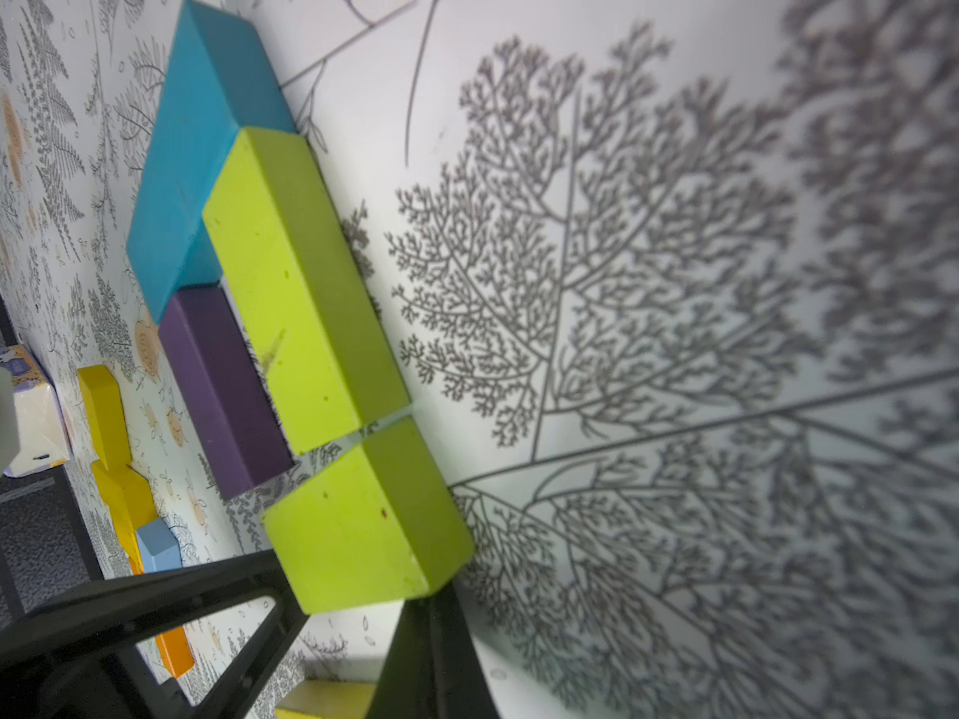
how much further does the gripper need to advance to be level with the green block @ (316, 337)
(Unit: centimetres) 0.5 centimetres
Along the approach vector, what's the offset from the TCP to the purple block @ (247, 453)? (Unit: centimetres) 2.6 centimetres
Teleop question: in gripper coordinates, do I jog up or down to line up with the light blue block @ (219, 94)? up
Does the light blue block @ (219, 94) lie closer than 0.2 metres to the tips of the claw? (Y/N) Y
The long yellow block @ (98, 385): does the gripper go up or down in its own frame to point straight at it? down
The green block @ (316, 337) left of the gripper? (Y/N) Y
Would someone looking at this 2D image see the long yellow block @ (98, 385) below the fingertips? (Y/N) N
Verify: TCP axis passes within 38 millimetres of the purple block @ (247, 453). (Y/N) N
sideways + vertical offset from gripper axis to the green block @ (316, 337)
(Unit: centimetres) 2.0 centimetres left / 5.9 centimetres up
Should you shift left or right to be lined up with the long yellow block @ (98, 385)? left
